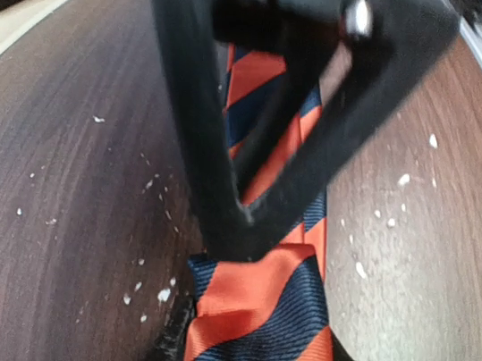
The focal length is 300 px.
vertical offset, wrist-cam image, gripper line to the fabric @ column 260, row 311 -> 1.8 cm up
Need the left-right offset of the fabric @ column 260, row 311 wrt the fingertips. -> 0.4 cm to the right
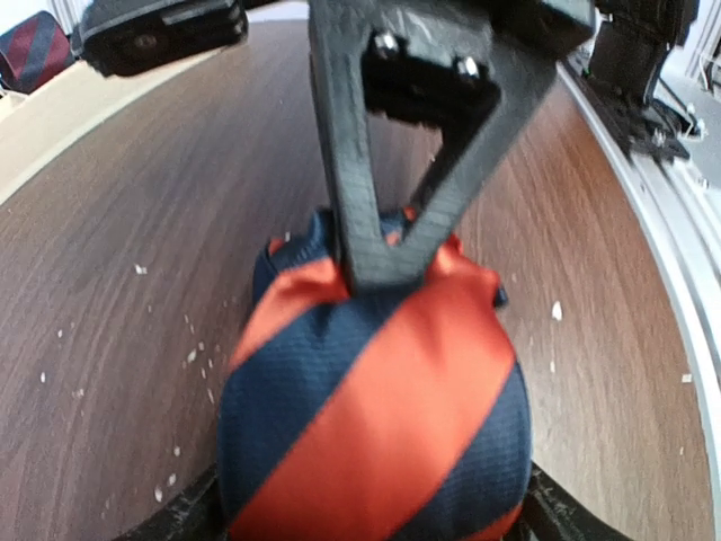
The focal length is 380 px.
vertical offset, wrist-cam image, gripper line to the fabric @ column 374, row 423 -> 4.5 cm up
